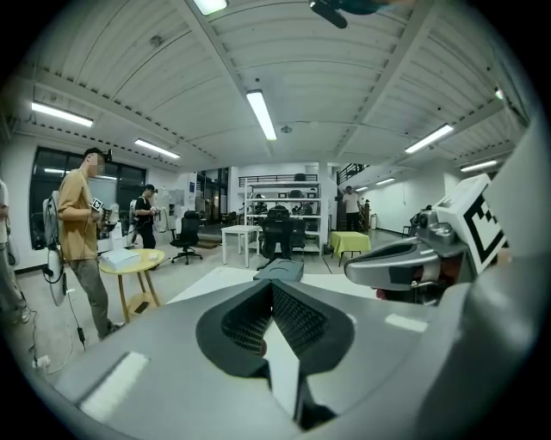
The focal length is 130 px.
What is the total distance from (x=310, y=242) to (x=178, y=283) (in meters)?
3.270

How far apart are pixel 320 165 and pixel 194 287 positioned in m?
4.030

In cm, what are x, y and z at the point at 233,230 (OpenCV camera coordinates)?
(-74.4, 25.5, 253.9)

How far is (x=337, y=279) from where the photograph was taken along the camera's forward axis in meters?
0.565

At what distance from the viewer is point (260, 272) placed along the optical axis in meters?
0.522

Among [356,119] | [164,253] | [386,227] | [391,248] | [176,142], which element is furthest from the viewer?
[386,227]

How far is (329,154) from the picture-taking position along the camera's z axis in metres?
3.465

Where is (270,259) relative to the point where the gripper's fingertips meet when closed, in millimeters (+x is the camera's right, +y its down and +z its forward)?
(-12, 598, 1891)

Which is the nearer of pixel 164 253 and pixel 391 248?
pixel 391 248

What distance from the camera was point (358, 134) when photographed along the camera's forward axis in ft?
7.787

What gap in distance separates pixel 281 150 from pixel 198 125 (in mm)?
2318

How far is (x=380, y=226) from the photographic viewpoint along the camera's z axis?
16.915 feet

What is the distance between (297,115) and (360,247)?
9.408 feet

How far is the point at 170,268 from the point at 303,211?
326.5cm

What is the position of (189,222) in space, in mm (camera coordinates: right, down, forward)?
(-1994, 102, 2906)

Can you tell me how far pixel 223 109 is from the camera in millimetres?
1821

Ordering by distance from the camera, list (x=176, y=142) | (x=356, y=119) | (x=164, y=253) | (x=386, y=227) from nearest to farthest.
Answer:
(x=164, y=253)
(x=356, y=119)
(x=176, y=142)
(x=386, y=227)

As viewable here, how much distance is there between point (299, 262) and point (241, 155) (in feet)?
13.564

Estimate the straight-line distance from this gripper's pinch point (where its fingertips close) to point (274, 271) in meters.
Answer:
0.468

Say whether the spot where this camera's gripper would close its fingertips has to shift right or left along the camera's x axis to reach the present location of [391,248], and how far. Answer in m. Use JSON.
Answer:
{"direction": "right", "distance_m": 0.157}

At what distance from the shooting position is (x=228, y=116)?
79.88 inches

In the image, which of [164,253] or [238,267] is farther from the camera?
[238,267]

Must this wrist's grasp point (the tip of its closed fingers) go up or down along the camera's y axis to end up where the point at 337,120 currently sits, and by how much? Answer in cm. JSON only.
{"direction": "up", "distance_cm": 198.9}

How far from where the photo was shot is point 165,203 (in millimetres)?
3711

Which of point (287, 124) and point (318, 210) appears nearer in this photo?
point (287, 124)

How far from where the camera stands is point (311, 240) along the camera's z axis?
380.3cm

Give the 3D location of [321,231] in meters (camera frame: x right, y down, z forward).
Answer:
(1.367, 0.368, 3.378)
